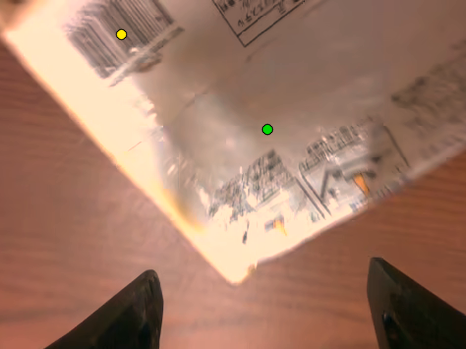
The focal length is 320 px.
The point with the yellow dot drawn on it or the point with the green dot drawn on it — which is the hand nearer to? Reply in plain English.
Comparing distances from the fingertips to the point with the yellow dot drawn on it and to the point with the green dot drawn on it, the shorter one belongs to the point with the green dot drawn on it.
